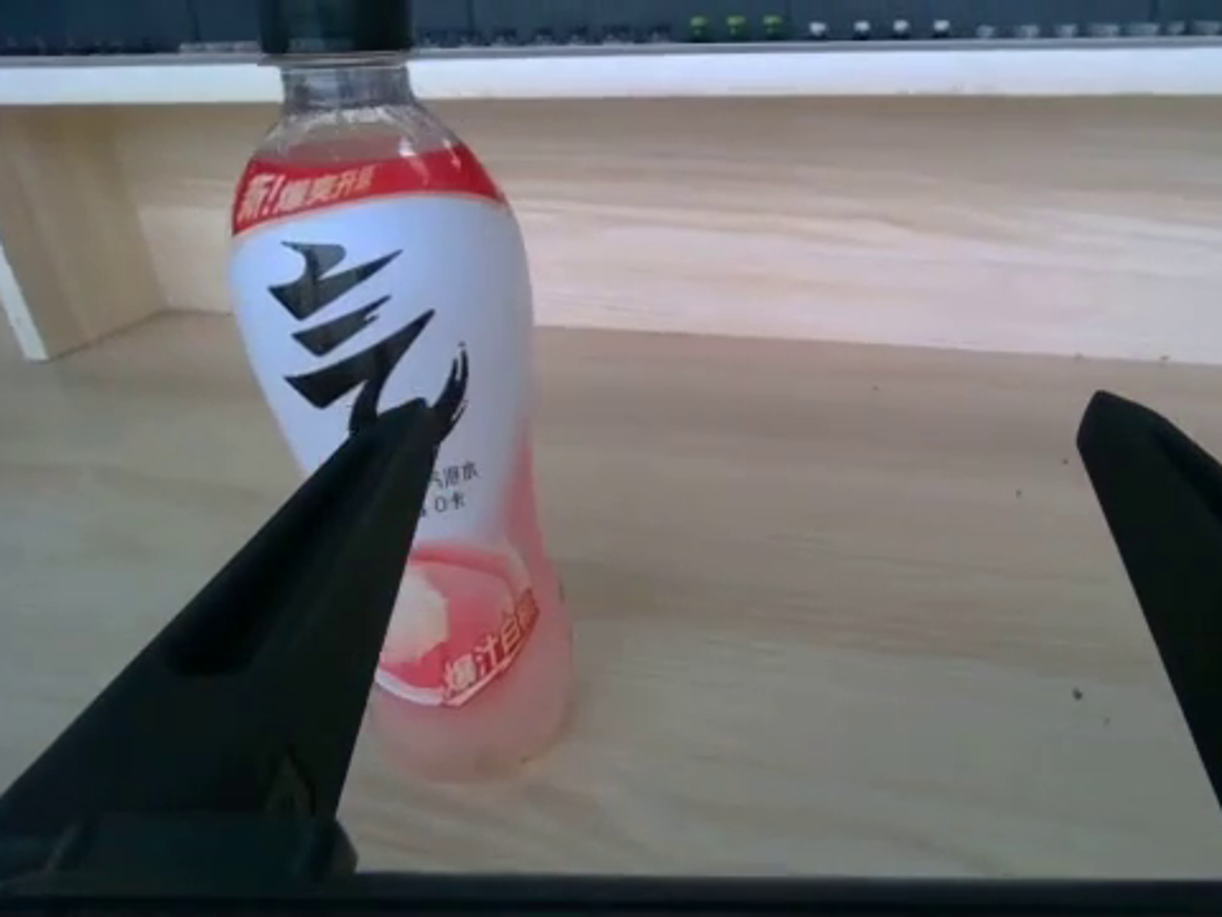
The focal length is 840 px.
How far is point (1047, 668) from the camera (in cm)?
29.1
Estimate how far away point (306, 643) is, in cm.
8.1
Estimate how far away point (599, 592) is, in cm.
33.0
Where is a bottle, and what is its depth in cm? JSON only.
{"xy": [380, 276], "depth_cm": 16.2}
